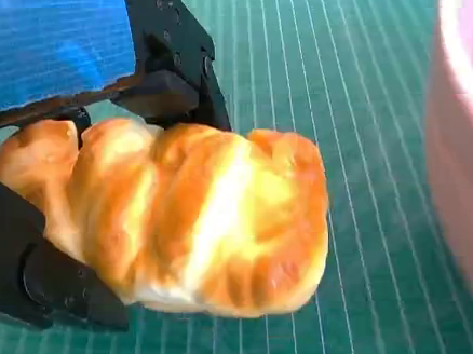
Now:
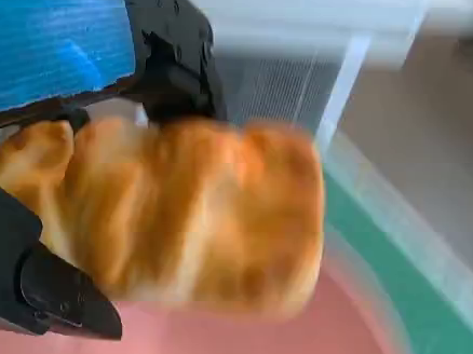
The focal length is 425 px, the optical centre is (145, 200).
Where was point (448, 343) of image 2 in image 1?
out of view
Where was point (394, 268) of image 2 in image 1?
out of view
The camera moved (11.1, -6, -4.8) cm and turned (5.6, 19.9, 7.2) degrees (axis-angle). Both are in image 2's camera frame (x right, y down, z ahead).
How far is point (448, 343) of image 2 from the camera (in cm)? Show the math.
In image 1: out of view, so can't triangulate
Depth by eye ≈ 25.1 cm
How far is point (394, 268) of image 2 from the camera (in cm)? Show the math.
In image 1: out of view, so can't triangulate
Depth by eye ≈ 28.7 cm
